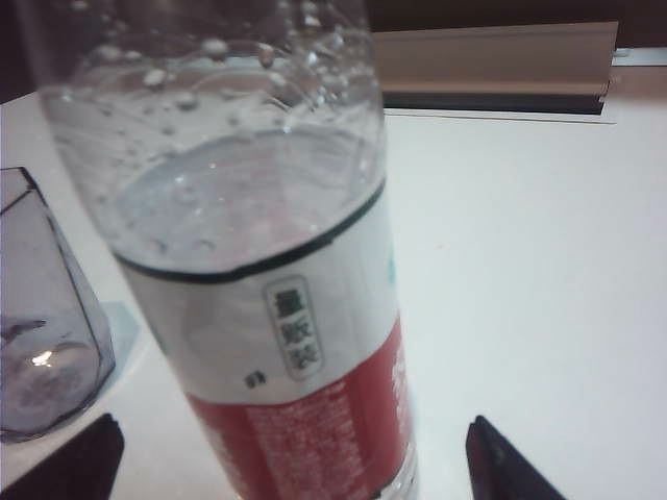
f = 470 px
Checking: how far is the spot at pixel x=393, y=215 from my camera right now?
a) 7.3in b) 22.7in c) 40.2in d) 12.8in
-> d
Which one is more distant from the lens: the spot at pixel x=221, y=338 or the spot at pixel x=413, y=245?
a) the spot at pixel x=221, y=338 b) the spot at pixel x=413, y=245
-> b
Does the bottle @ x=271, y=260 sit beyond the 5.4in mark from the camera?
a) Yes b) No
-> b
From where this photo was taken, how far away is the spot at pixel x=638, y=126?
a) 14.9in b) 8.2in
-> a
